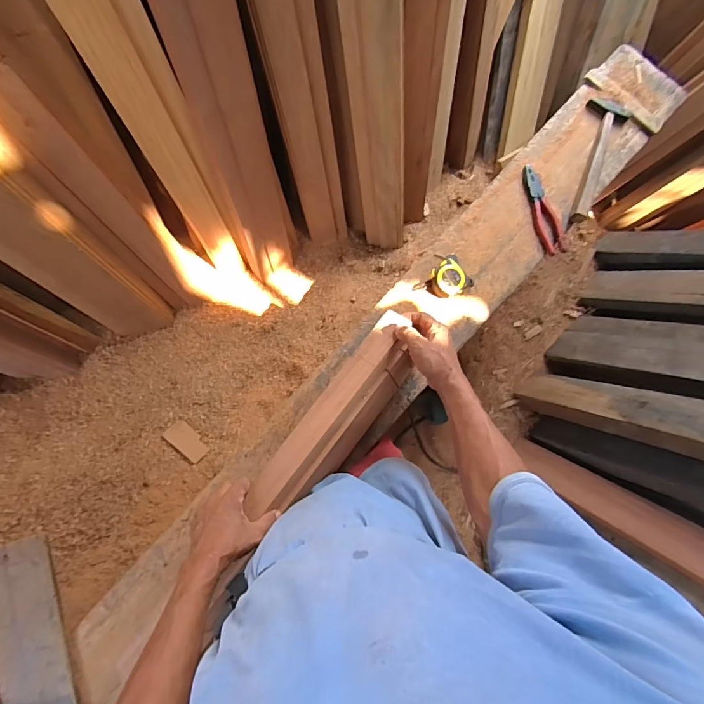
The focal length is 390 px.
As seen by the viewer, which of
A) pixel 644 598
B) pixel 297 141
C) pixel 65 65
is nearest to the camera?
pixel 644 598

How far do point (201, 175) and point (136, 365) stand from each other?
1.468ft

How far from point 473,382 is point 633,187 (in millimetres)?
784

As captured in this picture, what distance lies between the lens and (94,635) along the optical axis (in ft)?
2.155

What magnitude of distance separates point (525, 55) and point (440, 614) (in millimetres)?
1352

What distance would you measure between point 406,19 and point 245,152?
1.163 feet

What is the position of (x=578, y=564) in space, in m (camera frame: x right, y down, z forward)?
(0.164, 0.153, 0.286)

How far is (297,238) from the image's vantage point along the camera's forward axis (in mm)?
1075

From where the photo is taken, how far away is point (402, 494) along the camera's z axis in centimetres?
57.6

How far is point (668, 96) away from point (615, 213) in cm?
53.1

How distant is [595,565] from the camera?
0.892 ft

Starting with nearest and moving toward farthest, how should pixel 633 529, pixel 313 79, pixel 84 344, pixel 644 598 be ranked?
pixel 644 598 → pixel 313 79 → pixel 84 344 → pixel 633 529

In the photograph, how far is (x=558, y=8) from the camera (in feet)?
3.392

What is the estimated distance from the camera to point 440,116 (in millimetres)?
1012

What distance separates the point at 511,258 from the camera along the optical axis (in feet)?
2.618

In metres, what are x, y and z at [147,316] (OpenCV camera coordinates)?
(-0.487, -0.085, 0.935)

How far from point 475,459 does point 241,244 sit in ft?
2.315

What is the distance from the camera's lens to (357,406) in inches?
24.95

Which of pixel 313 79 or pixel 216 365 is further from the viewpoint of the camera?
pixel 216 365

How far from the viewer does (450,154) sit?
1213 mm

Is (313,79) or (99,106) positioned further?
(313,79)

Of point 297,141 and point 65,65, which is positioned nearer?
point 65,65

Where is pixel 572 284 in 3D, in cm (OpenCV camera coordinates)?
(76.6, -23.5, 138.3)
